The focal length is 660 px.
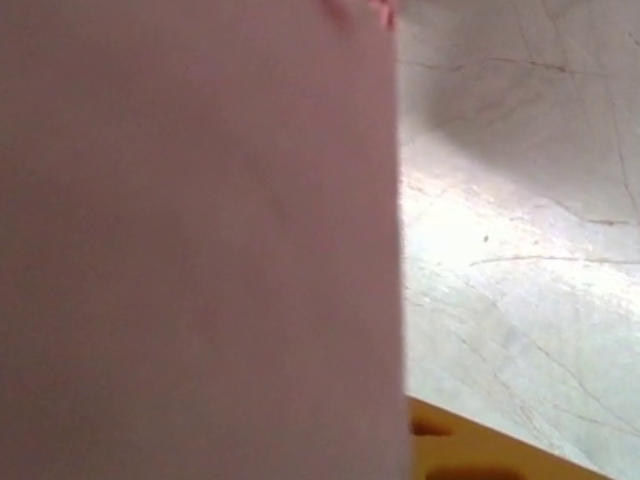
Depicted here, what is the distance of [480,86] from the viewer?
0.221 meters

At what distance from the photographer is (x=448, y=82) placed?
0.227 m

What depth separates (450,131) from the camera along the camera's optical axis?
23.4 cm

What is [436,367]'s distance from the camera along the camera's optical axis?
0.282 m

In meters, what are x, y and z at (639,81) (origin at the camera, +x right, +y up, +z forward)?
(0.098, 0.049, 0.192)

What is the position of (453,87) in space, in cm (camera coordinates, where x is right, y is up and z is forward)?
(4.7, 5.4, 22.6)

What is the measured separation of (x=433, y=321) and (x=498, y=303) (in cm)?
3.2

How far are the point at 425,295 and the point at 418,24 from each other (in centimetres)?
10.9

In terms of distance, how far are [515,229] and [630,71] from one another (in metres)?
0.069

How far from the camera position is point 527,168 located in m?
0.224

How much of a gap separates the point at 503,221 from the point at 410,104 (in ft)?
0.181

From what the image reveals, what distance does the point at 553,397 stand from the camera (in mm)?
256

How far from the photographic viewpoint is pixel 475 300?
0.846 feet

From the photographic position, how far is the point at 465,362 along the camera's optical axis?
0.895 ft

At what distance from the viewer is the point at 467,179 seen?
0.239 m

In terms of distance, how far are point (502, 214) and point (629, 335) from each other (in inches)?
2.40

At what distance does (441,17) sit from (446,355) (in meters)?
0.138

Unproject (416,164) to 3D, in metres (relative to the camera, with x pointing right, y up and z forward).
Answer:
(0.037, 0.029, 0.248)
